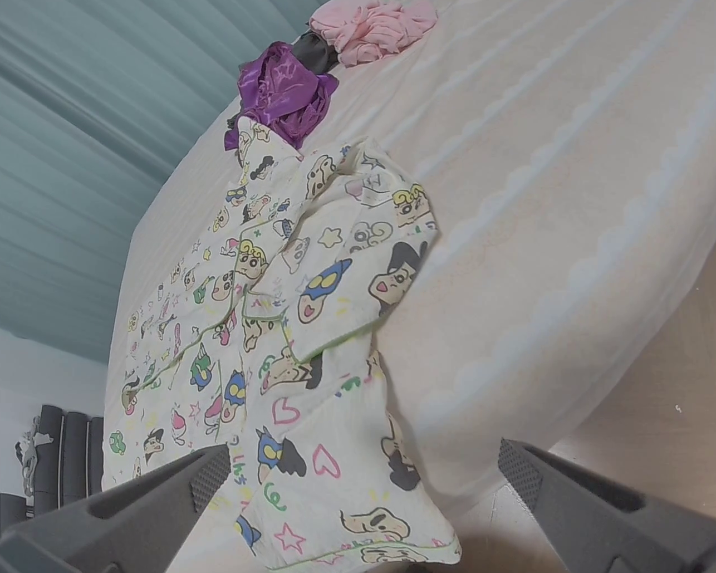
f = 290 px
- How far off is point (422, 87) from point (410, 106) in centimetres? Digits only.
= 3.6
- What's the distance to point (96, 359) from the camera position in centimetres? Digits only.
= 171.7
- How far into the scene is point (410, 106), counting from the camera in centimetres? Digits only.
= 29.0
- which one is more distant point (189, 92) or point (259, 394)
= point (189, 92)
- Say the depth of point (431, 196). Answer in centimetres. Digits only.
= 21.8
- Point (189, 92) and point (96, 359): distance in centimetres? Digits only.
= 202.1
- Kindly provide the distance between point (102, 211) and point (259, 394). Answer in centimetres. Digits only.
= 181.3
